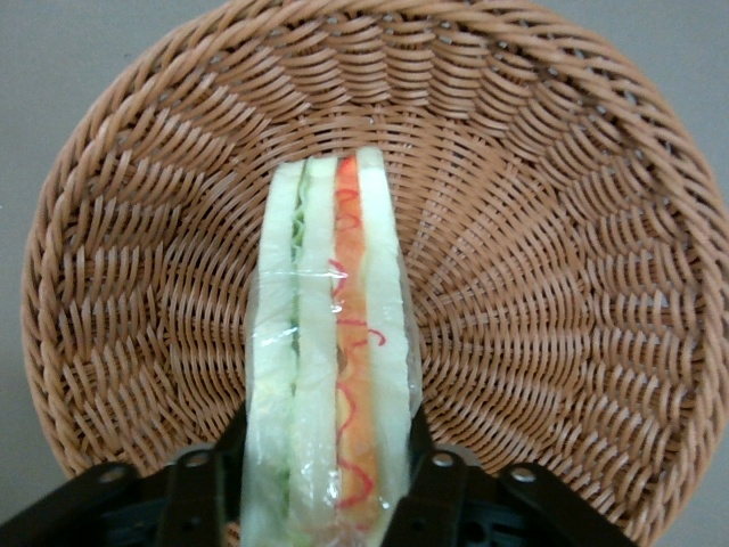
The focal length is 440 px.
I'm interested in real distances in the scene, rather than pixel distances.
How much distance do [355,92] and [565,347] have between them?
0.157m

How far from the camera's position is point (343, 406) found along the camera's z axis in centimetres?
13.0

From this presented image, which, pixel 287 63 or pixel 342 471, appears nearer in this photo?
pixel 342 471

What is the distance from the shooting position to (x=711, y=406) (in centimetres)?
17.2

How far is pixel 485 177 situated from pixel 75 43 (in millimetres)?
206

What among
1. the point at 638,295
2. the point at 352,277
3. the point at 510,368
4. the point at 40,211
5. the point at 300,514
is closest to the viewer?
the point at 300,514

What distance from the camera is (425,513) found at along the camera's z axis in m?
0.088

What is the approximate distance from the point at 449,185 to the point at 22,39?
215 mm

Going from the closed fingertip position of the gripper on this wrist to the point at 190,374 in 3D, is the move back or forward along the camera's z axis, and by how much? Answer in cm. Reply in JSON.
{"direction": "forward", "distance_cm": 6.7}

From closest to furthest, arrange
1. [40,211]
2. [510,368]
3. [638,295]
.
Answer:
[40,211] < [638,295] < [510,368]

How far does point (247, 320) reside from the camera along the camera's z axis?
5.82 inches

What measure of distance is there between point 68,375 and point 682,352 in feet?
0.855

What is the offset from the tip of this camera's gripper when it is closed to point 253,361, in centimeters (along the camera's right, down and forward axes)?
(-2.3, -2.7, -2.7)

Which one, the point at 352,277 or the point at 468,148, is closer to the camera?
the point at 352,277

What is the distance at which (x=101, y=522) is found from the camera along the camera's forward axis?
0.098 m

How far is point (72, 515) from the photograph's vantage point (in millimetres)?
94

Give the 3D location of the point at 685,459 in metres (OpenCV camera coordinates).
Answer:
(0.128, 0.073, 0.178)

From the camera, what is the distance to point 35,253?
17.7 cm

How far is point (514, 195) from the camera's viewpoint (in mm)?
206

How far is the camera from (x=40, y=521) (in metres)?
0.092

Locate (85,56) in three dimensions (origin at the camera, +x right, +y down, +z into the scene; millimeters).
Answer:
(-136, -107, 212)

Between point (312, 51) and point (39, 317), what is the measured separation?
6.08 inches

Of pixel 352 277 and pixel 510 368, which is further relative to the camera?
pixel 510 368

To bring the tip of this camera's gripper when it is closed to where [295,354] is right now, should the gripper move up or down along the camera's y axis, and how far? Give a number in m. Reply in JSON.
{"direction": "up", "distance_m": 0.029}

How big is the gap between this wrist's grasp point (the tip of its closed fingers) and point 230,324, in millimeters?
89

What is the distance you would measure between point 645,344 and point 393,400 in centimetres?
13.1

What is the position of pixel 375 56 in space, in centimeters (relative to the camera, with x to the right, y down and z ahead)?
(0.3, -8.9, 17.5)
